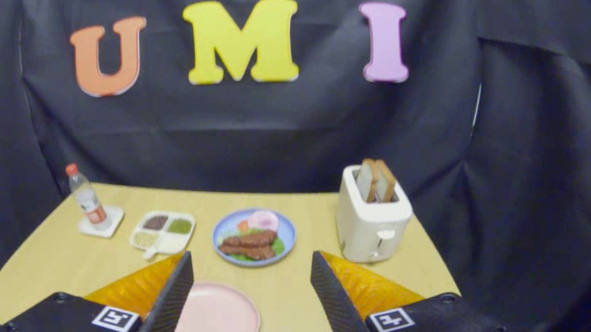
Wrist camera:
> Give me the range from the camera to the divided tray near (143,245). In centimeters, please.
Roughly 51.4 centimetres from the viewpoint.
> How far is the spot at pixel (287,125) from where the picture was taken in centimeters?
That's 80.6 centimetres.
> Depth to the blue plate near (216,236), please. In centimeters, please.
That's 57.9 centimetres.
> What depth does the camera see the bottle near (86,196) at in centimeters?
Its depth is about 47.5 centimetres.
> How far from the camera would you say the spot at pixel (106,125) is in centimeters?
That's 72.3 centimetres.
